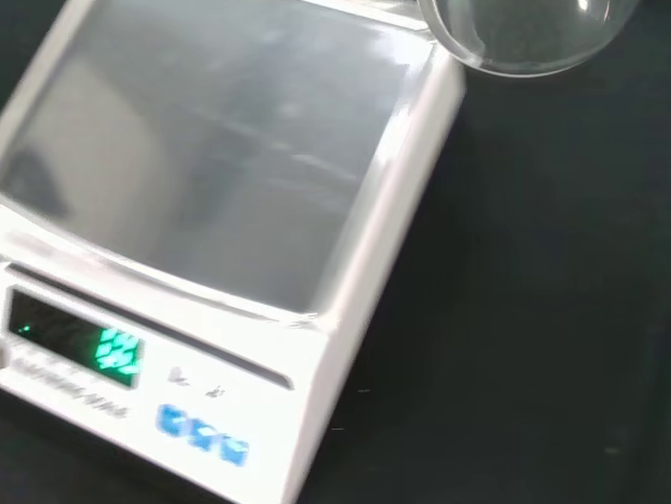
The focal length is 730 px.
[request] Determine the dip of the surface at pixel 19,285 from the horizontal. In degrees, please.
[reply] about 29°
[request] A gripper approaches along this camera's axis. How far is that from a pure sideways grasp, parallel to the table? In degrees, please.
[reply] about 68°
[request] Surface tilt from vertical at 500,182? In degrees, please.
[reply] about 90°
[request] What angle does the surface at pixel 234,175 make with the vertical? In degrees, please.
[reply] about 89°
